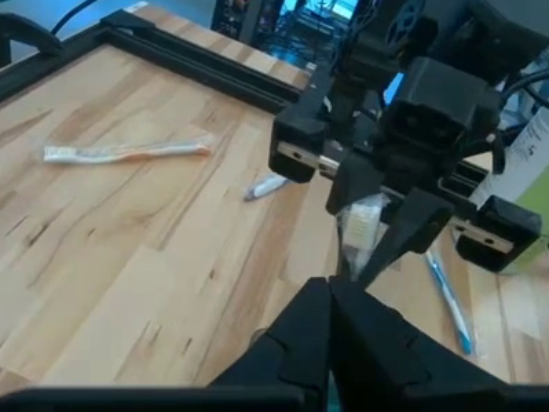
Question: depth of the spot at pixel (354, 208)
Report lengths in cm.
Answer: 27.7 centimetres

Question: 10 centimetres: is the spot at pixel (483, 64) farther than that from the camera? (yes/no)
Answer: yes

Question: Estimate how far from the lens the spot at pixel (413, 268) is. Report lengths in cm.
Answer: 51.4 centimetres

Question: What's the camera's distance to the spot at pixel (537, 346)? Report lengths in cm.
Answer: 48.2 centimetres

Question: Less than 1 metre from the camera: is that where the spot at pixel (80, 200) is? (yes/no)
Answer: yes

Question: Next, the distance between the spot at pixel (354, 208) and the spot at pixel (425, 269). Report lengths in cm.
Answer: 28.6 centimetres

